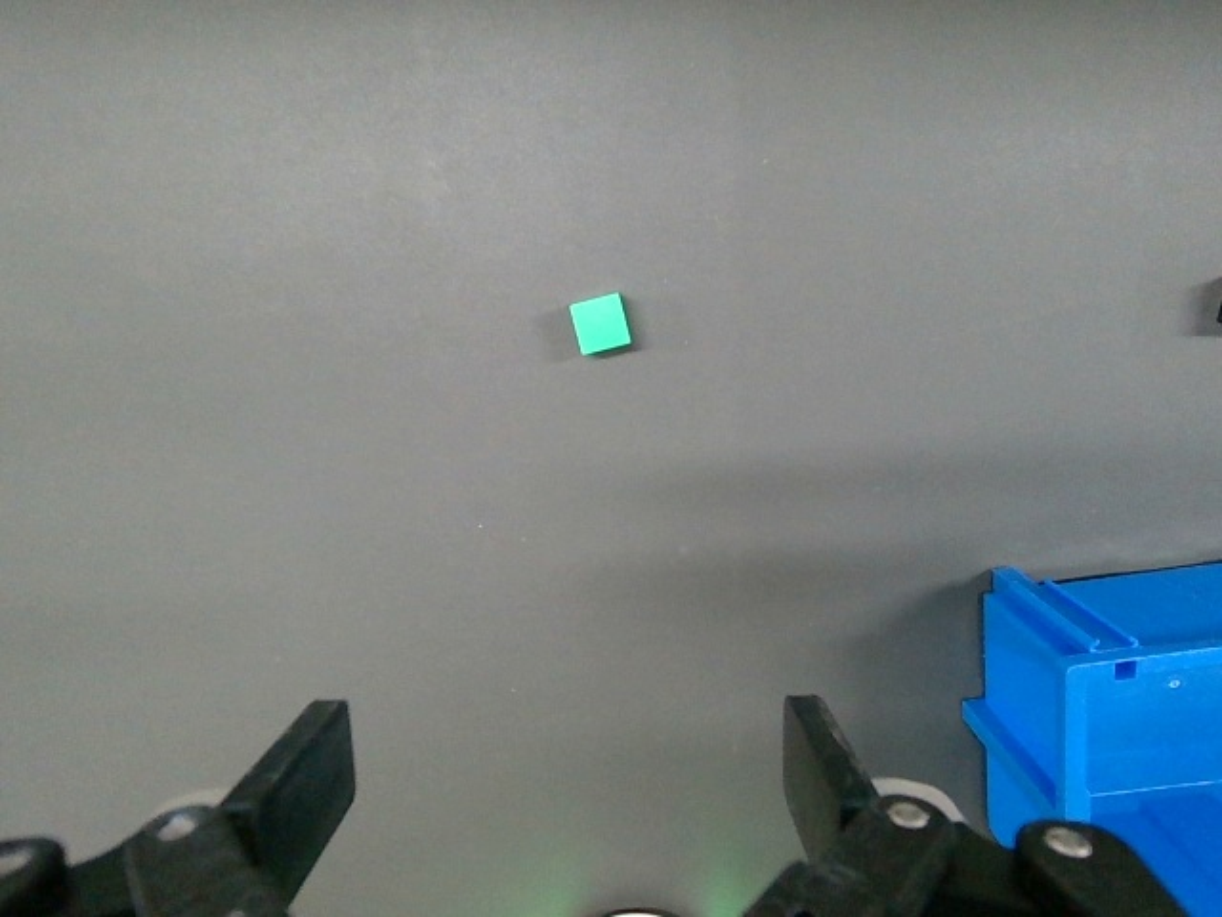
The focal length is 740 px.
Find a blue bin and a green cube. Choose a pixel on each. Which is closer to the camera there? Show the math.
Blue bin: pixel (1100, 749), depth: about 61.6 cm
Green cube: pixel (600, 323), depth: about 52.0 cm
Comparison: 52.0 < 61.6
Closer to the camera: green cube
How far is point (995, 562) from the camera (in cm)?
58.0
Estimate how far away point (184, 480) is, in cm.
57.0
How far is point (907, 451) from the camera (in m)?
0.56
